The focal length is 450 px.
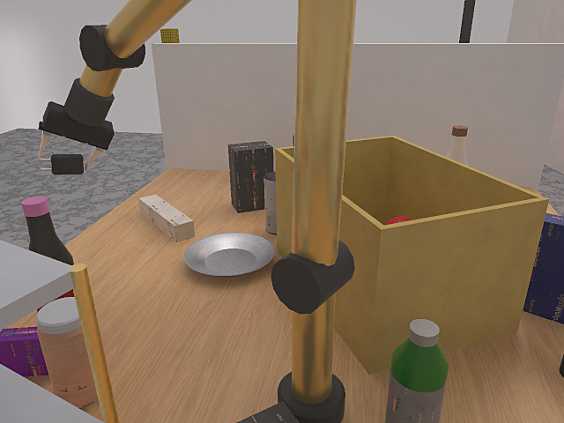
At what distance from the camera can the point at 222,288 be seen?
0.818m

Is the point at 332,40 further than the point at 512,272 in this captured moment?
No

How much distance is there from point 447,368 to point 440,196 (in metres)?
0.398

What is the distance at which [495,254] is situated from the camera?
61.4 cm

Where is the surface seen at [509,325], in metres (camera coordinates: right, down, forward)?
(0.345, 0.173, 0.685)

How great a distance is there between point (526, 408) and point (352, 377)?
216mm

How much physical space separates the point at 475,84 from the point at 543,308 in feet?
2.265

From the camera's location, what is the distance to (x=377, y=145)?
924 mm

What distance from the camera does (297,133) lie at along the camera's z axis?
0.412 m

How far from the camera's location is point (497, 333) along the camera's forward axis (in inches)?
26.85

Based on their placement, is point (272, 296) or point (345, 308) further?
point (272, 296)

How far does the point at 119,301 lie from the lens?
2.571 feet

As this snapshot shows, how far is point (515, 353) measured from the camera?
0.652 m

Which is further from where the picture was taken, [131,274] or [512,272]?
[131,274]

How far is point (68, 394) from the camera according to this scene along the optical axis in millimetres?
553

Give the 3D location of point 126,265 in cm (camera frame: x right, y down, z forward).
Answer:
(-30.8, 10.7, 89.7)

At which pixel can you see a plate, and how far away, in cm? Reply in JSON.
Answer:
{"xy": [229, 254], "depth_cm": 92.7}

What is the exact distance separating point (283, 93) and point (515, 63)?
61.3 centimetres

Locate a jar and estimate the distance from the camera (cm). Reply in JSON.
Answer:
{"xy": [66, 352], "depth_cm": 53.0}

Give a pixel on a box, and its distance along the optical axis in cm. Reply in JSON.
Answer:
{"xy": [166, 218], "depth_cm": 100.8}
